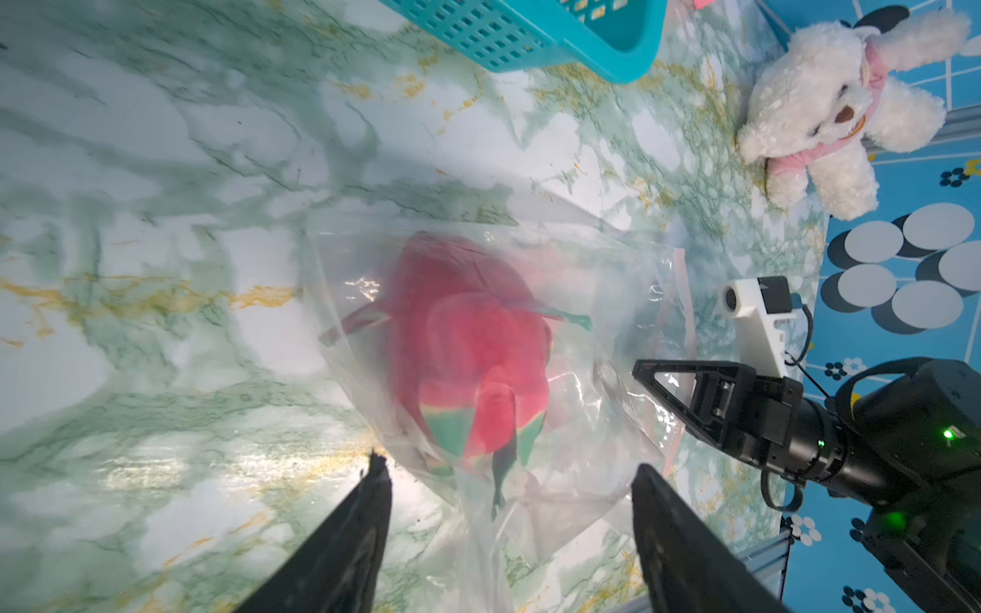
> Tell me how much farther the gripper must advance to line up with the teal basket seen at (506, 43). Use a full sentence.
Moving straight along its axis, the tool tip reaches the level of the teal basket seen at (506, 43) after 163 mm.
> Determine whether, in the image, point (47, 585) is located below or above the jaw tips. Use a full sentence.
Point (47, 585) appears below the jaw tips in the image.
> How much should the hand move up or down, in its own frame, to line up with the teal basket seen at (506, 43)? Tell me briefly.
Move the gripper 115 mm up.
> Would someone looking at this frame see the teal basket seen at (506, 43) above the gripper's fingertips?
Yes.
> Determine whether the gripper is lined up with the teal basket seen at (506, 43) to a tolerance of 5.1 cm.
no
